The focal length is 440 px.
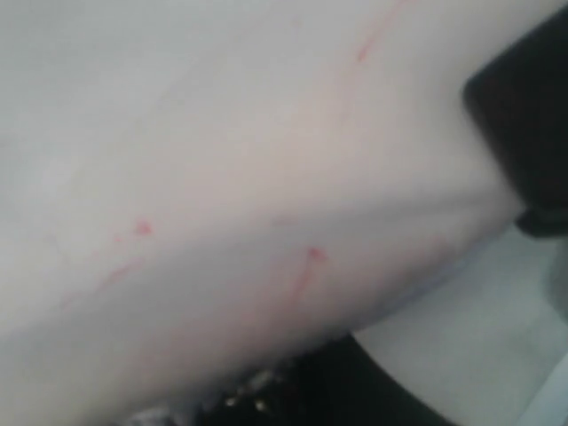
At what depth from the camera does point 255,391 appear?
7.0cm

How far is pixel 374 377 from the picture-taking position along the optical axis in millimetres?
75

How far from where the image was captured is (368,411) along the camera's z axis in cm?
6.4

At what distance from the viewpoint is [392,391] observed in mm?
71

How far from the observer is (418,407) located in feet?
0.216
